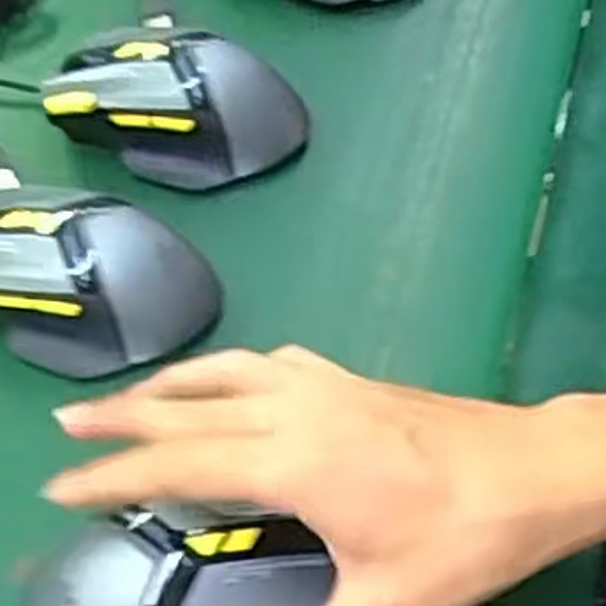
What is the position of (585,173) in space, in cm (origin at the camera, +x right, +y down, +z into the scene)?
(13.4, -6.1, 50.2)

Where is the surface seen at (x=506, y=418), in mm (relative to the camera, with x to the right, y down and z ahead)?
(67, 38, 346)

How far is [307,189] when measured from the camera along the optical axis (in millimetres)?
503

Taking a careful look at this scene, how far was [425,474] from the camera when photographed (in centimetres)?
32.4

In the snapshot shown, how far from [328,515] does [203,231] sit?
19.2 centimetres

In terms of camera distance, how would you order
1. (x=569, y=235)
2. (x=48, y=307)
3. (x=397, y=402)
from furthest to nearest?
(x=569, y=235) → (x=48, y=307) → (x=397, y=402)

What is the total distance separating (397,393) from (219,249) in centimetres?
15.3

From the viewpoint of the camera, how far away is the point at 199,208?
0.493 metres

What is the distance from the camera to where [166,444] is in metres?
0.353

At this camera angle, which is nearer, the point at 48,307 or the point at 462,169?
the point at 48,307

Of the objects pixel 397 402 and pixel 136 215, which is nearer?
pixel 397 402

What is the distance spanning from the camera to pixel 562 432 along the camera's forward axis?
1.114ft

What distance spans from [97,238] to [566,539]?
0.221 meters

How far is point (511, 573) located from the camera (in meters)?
0.321

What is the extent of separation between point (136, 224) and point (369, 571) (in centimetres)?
18.5

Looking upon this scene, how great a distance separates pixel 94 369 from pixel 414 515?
6.72 inches

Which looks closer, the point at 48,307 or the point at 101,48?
the point at 48,307

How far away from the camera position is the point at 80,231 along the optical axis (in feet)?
1.441

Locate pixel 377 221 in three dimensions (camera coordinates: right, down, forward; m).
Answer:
(0.035, -0.038, 0.500)

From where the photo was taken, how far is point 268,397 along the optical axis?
0.356 meters

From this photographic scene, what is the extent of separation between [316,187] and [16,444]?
174 millimetres

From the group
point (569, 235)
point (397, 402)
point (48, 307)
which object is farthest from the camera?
point (569, 235)

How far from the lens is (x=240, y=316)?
0.468m
